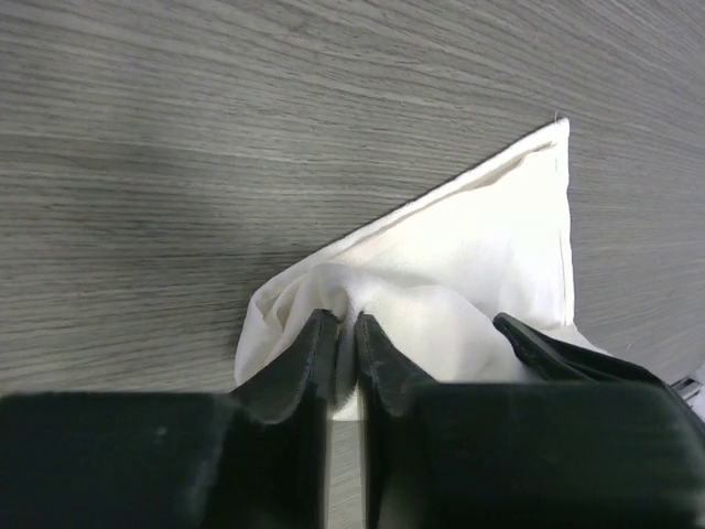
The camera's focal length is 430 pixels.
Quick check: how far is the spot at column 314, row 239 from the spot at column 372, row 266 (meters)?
My estimate is 0.031 meters.
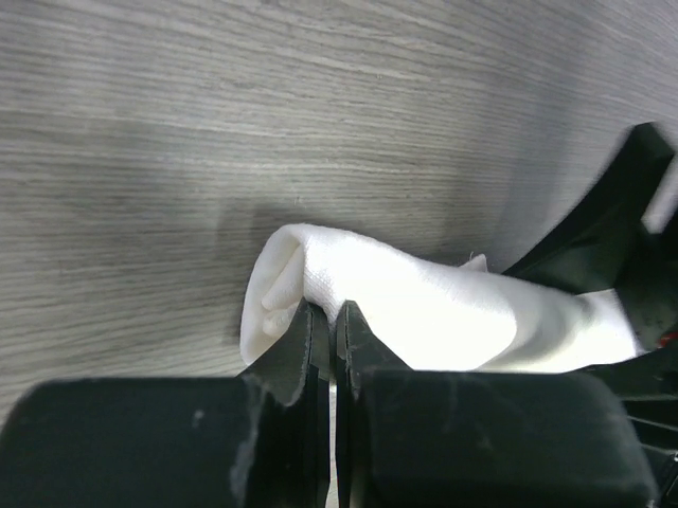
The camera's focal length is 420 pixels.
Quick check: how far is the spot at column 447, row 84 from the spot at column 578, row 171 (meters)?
My estimate is 0.145 meters.
